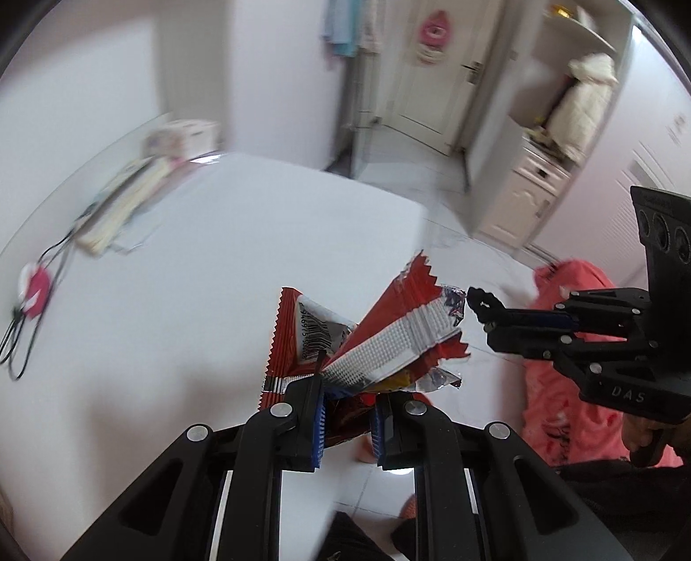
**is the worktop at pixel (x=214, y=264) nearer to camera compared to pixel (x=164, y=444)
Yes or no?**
no

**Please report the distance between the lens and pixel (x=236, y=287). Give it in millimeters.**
298 mm

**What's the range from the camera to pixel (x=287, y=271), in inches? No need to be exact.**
13 in

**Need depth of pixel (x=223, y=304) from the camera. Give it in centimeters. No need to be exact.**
28 cm

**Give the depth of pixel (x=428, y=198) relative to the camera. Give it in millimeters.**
1805 mm

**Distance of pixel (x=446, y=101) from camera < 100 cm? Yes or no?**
no

